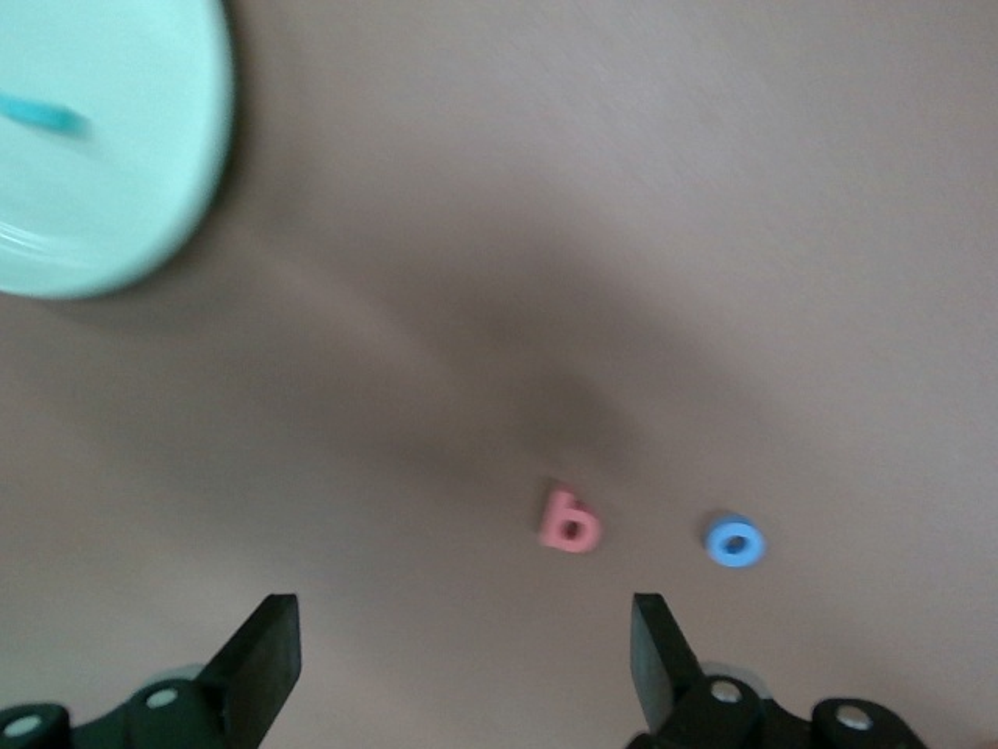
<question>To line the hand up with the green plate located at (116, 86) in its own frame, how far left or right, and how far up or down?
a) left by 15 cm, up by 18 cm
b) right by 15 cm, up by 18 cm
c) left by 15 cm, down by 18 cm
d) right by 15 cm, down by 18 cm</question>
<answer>a) left by 15 cm, up by 18 cm</answer>
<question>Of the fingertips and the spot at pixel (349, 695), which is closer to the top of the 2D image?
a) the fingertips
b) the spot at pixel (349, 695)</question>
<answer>a) the fingertips</answer>
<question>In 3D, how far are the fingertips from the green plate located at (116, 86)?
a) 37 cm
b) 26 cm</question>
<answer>b) 26 cm</answer>
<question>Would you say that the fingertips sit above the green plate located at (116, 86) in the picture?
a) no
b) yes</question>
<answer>a) no</answer>
